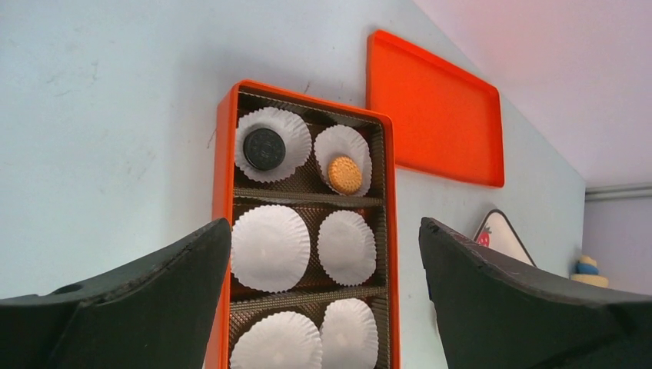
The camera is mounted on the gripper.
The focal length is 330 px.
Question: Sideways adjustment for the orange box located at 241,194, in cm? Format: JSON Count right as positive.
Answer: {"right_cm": -7.9}

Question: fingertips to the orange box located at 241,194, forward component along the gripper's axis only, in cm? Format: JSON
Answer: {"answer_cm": 11.0}

